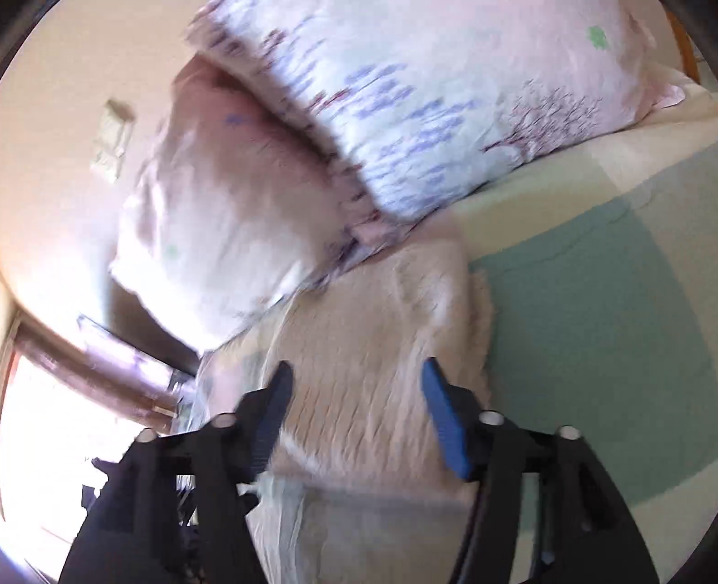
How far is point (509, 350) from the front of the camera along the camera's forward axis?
171 mm

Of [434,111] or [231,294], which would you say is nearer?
[434,111]

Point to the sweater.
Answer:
[373,362]

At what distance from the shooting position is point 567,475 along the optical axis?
0.050 metres

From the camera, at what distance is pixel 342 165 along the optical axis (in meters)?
0.297

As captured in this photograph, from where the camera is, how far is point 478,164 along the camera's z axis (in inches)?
9.28

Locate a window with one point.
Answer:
(50, 435)

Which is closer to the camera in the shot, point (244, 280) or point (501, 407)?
point (501, 407)

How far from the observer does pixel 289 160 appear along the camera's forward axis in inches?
11.53

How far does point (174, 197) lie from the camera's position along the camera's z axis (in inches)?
11.81

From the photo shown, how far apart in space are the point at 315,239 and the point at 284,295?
0.326 ft

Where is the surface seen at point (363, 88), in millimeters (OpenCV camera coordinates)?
(4, -199, 222)

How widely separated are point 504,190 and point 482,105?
3.40 inches

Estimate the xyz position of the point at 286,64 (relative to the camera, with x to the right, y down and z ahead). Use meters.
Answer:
(-0.077, -0.243, 0.219)

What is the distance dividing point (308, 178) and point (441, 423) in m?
0.297

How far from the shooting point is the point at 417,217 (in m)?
0.311

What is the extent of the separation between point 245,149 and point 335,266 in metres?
0.189

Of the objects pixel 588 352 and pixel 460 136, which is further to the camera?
pixel 460 136

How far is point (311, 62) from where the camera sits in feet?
0.689
